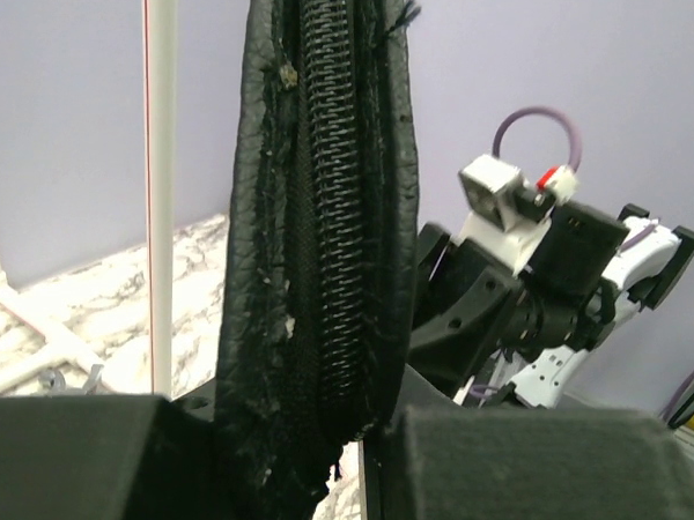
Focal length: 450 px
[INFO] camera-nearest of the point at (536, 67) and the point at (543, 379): point at (543, 379)
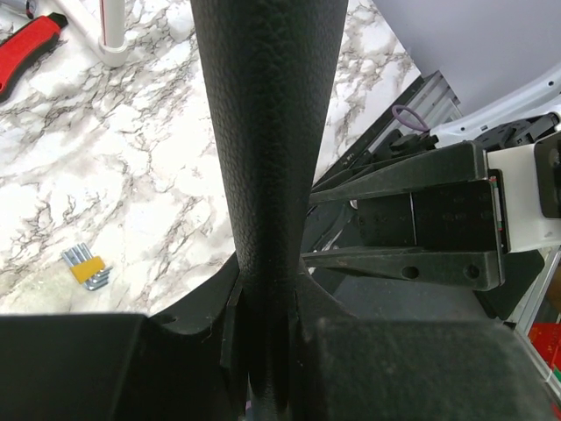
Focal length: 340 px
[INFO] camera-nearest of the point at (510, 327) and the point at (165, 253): point at (165, 253)
